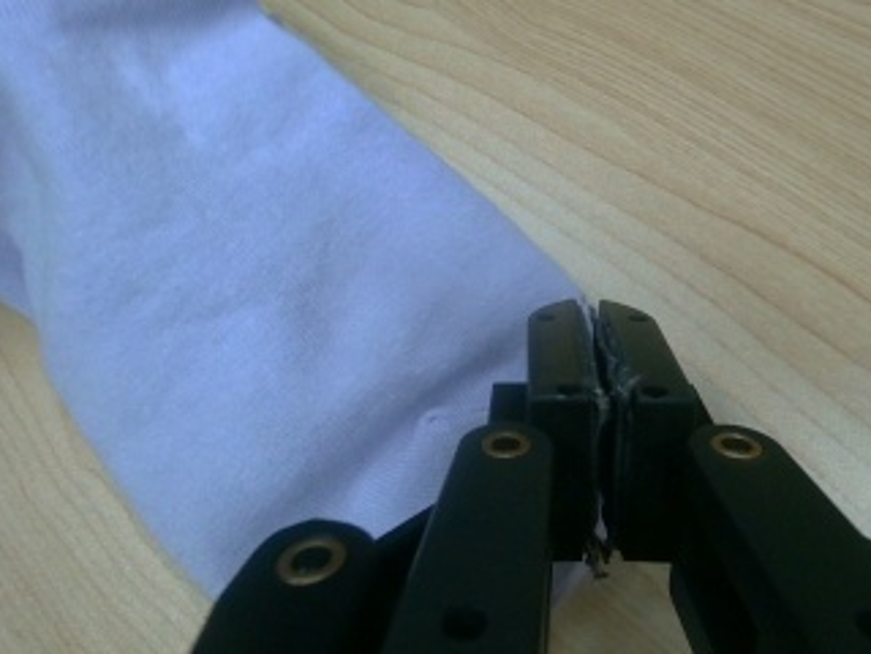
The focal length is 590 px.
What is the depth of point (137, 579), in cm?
11.4
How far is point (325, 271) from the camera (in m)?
0.127
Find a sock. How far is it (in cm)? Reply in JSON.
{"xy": [224, 287], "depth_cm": 12.3}
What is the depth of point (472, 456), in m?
0.071
